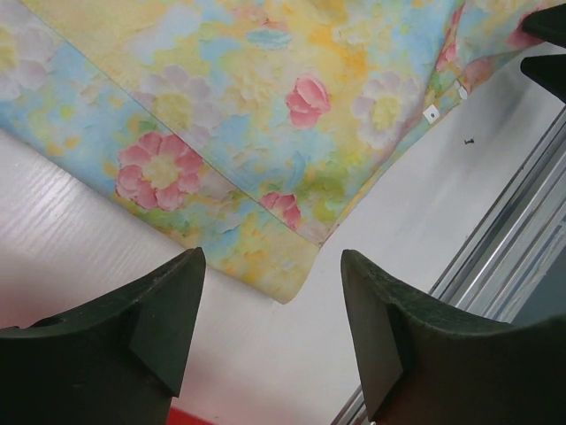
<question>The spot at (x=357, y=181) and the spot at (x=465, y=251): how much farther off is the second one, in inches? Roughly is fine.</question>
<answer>3 inches</answer>
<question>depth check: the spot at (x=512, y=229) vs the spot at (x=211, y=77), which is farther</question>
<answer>the spot at (x=512, y=229)</answer>
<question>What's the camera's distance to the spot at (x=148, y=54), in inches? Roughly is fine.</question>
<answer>8 inches</answer>
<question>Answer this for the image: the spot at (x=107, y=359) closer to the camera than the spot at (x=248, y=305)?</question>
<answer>yes</answer>
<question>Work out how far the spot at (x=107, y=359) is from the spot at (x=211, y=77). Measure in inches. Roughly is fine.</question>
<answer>7 inches</answer>
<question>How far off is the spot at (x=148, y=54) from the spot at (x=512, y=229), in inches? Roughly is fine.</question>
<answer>14 inches</answer>
